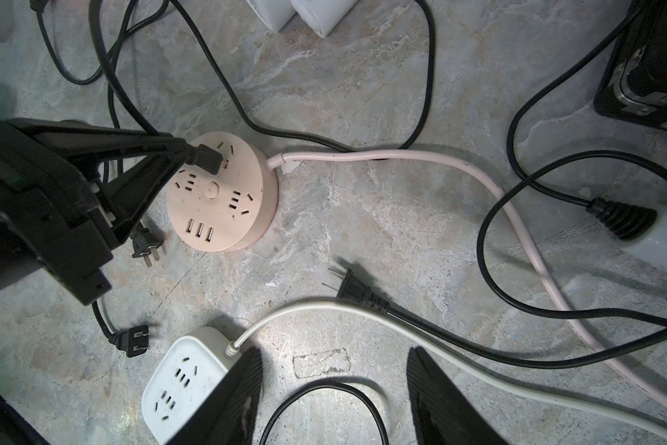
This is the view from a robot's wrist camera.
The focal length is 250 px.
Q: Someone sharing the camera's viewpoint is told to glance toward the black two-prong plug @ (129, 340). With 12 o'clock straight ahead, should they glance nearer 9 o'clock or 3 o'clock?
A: 9 o'clock
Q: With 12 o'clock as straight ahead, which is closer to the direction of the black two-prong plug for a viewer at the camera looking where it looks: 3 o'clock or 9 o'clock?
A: 9 o'clock
